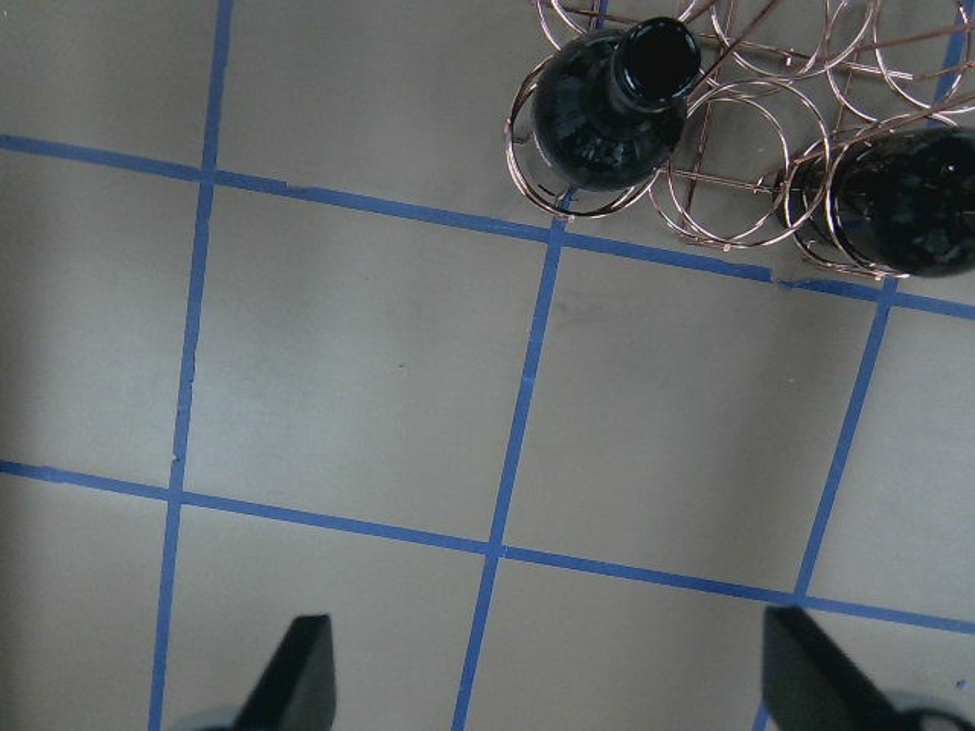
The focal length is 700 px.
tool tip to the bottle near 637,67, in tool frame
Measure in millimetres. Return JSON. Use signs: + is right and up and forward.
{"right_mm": 36, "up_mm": 149, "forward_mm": 84}
